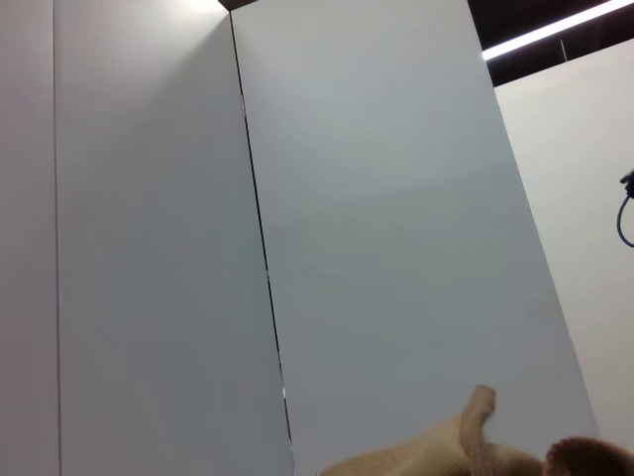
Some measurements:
From the camera's point of view, is pixel (366, 70) or pixel (596, 127) farther away?
Answer:
Seen from the camera, of pixel (596, 127) and pixel (366, 70) the further one is pixel (596, 127).
What's the length of the vector from pixel (498, 66) to pixel (208, 205)? Measure in inches.
Answer:
A straight line from pixel (498, 66) to pixel (208, 205) would be 100.7 in long.
Which is nearest the camera out of pixel (208, 205) and pixel (498, 66)?
Answer:
Of pixel (208, 205) and pixel (498, 66), nearest the camera position is pixel (208, 205).
Camera-to-pixel (264, 298) range? Measure in inches.
Answer:
The distance from the camera to pixel (264, 298) is 39.5 in.
From this vantage point, how far off is pixel (229, 112)? Measure in inches.
Answer:
The distance between the lens and pixel (229, 112) is 41.3 in.
